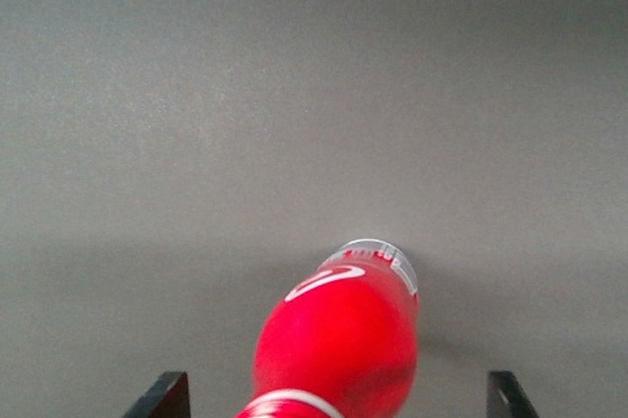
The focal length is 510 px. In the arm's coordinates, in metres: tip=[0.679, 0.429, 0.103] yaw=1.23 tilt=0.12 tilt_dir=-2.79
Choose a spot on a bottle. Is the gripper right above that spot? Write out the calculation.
Bottle: pixel (334, 396)
Where the gripper would land: (332, 381)
Offset right in the image ≈ 0.007 m
Offset up in the image ≈ 0.013 m (measured parallel to the ground, though from here the point appears below the landing spot)
Image right, in the arm's axes = (cos(yaw), sin(yaw)) = (cos(1.23), sin(1.23)) = (0.334, 0.942)
Image up, in the arm's axes = (-sin(yaw), cos(yaw)) = (-0.942, 0.334)
Move = offset right · image right + offset up · image up = 0.007 · (0.334, 0.942) + 0.013 · (-0.942, 0.334) = (-0.010, 0.011) m
Target = tip + move = (0.679, 0.429) + (-0.010, 0.011) = (0.669, 0.440) m
Length of the move = √((-0.010)² + 0.011²) = 0.015 m
Lined up (within 0.02 m)? 0.015 < 0.02, so yes
